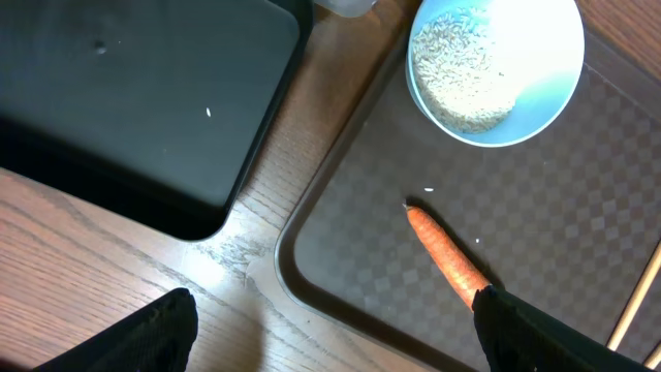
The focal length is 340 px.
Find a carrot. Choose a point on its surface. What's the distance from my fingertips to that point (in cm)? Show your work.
Where the fingertips would meet: pixel (330, 305), depth: about 9.5 cm
Carrot: pixel (465, 277), depth: about 26.7 cm
Forward = object depth - fingertip depth = 26.7 - 9.5 = 17.2 cm
Right of the fingertips: about 10.6 cm
Down from the fingertips: about 3.8 cm
Distance = sqrt(forward^2 + right^2 + down^2) = sqrt(17.2^2 + 10.6^2 + 3.8^2) = 20.6 cm
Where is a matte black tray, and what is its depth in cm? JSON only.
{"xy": [146, 82], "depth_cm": 24.7}
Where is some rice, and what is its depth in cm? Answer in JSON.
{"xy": [467, 92], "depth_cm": 24.9}
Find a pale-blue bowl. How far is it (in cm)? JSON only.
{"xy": [538, 25], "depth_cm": 23.7}
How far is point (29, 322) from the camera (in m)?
0.27
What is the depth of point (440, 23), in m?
0.25
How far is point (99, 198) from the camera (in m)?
0.25
